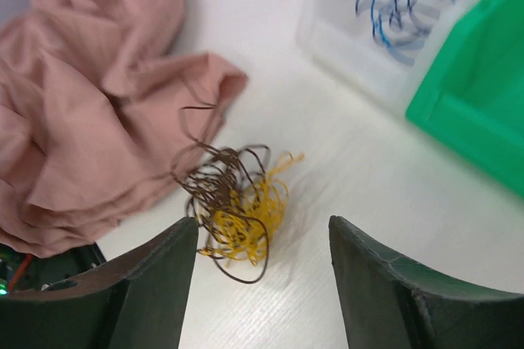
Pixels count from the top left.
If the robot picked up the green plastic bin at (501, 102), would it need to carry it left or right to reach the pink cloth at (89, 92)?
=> Left
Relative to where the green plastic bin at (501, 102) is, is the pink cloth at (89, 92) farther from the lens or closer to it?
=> Farther
